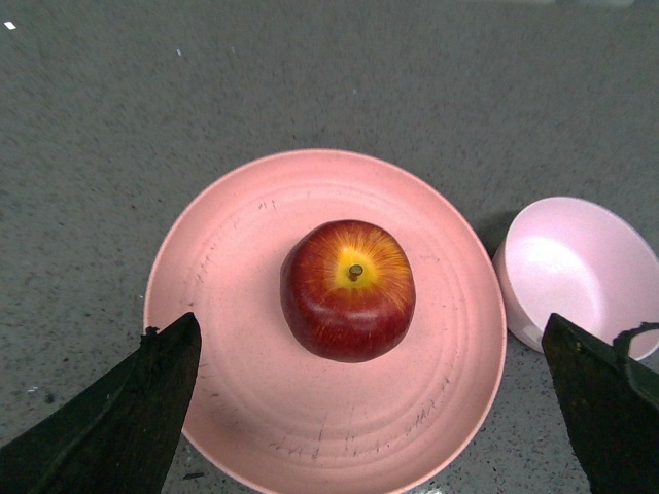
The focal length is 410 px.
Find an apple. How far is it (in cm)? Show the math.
Position in the image: (346, 288)
Edge pixels: (348, 220), (348, 361)
Size in pixels = 361 - 220 = 141 px
True size ~ 7.6 cm
Distance from the camera = focal length * true size / size in pixels = 410 * 7.6 / 141 = 22.1 cm
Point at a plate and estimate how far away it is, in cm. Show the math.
Position in the image: (289, 419)
Edge pixels: (144, 321), (505, 321)
Size in pixels = 505 - 144 = 361 px
True size ~ 22.1 cm
Distance from the camera = focal length * true size / size in pixels = 410 * 22.1 / 361 = 25.1 cm
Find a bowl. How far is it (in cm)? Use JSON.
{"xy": [570, 259], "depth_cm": 32.3}
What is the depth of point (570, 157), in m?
0.38
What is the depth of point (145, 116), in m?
0.33
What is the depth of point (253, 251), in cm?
28.2
